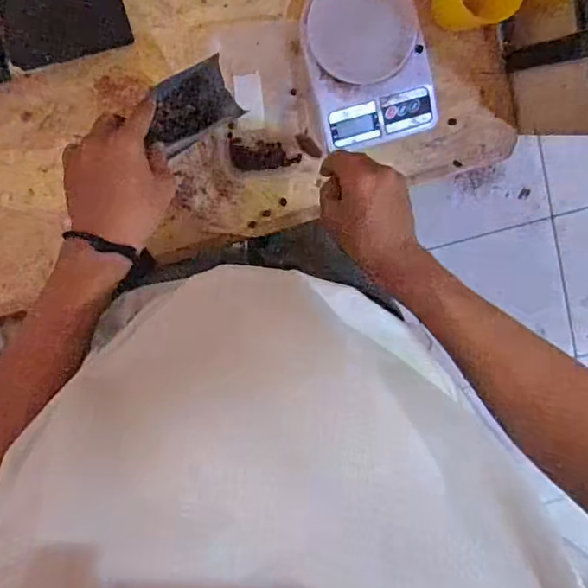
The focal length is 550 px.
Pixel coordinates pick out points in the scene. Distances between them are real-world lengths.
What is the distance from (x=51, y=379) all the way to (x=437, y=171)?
19.87 inches

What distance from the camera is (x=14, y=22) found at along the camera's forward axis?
0.564 metres

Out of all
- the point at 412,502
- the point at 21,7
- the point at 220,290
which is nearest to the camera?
the point at 412,502

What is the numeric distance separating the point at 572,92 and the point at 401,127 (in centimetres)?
18.1

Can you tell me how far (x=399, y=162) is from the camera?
0.673m

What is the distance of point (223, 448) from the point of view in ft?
0.974

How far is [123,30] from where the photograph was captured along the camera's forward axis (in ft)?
1.935

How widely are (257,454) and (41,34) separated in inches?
21.34

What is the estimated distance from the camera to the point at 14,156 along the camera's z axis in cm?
61.2

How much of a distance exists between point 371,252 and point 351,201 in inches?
1.91

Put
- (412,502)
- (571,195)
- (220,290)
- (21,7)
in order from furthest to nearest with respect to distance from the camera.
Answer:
(571,195)
(21,7)
(220,290)
(412,502)

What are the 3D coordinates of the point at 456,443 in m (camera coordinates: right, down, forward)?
(0.078, 0.070, 0.294)

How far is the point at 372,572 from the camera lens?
0.709 feet

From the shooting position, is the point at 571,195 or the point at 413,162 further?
the point at 571,195

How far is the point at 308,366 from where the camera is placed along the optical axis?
334 millimetres

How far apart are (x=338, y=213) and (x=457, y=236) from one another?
1.100 meters

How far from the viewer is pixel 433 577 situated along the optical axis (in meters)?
0.216

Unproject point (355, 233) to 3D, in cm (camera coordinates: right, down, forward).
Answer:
(5.3, -5.5, 48.5)

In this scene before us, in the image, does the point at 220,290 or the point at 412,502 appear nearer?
the point at 412,502

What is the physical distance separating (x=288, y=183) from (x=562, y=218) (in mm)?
1207

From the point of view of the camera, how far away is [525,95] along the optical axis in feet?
2.147

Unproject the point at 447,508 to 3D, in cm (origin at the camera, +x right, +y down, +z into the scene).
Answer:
(6.0, 8.2, 24.3)
